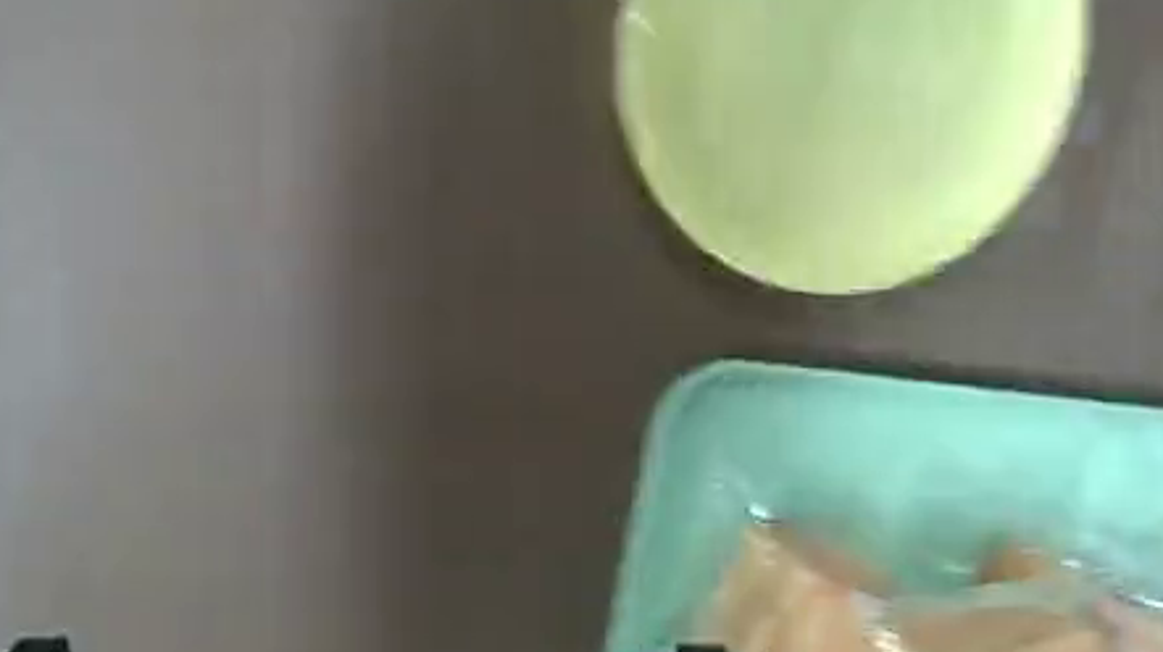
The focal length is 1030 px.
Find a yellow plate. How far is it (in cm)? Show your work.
Position in the image: (853, 30)
Opposite edges: (619, 40), (1085, 40)
Size in pixels = 1085 - 619 = 466 px
True size: about 18.5 cm
Depth = focal length * true size / size in pixels = 1030 * 18.5 / 466 = 40.9 cm
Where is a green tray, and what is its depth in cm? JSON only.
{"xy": [922, 471], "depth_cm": 44.6}
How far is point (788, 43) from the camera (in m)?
0.39
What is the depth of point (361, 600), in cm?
43.1
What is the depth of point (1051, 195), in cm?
42.4
